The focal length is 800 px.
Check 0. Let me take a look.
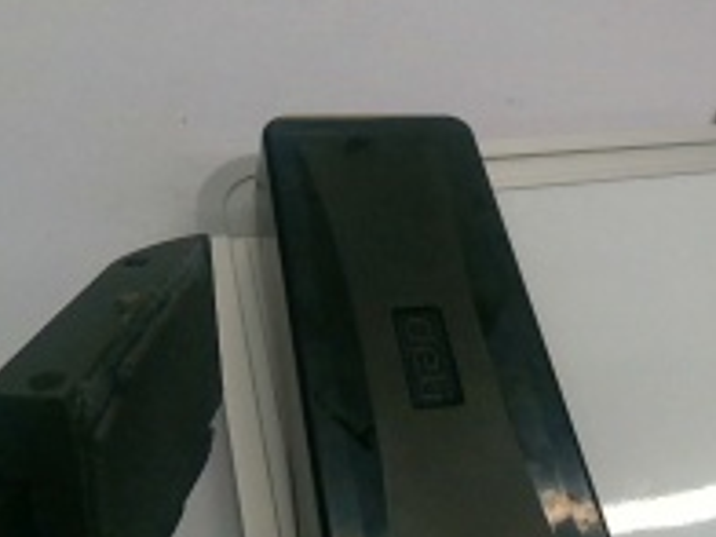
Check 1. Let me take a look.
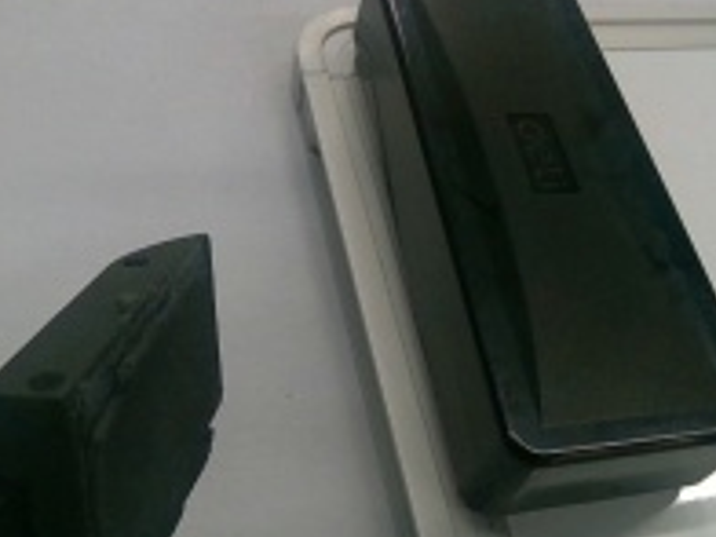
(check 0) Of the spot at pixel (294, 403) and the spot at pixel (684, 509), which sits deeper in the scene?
the spot at pixel (684, 509)
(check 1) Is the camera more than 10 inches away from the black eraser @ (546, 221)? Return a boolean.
false
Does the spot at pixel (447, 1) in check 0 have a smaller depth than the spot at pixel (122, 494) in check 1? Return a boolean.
false
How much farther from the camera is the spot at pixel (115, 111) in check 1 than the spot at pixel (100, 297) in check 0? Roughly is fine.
5 inches
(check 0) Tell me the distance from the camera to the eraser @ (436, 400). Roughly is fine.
approximately 6 inches
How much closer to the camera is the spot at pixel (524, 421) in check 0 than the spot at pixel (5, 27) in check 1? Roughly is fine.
3 inches
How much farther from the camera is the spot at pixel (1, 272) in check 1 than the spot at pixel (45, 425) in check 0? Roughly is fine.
4 inches
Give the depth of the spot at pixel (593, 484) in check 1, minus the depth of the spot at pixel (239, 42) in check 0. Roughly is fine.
-5 inches
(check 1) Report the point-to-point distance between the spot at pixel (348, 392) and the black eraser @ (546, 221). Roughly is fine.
approximately 2 inches
